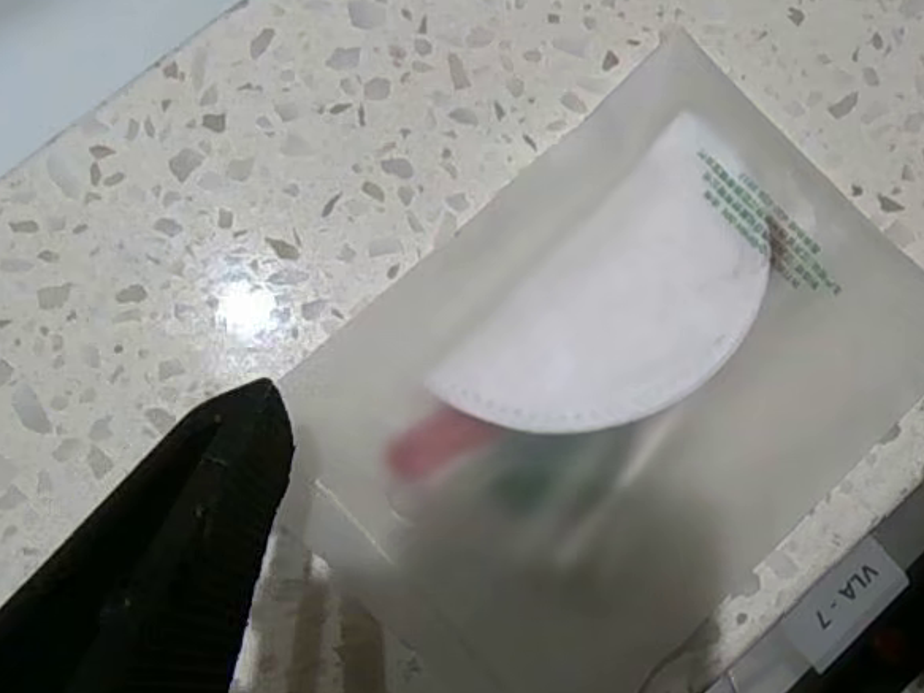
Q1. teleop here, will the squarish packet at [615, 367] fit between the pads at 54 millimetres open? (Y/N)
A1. N.

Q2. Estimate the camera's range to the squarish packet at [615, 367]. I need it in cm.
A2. 15.9 centimetres, roughly.

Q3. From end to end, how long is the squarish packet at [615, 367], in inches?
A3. close to 3.9 inches

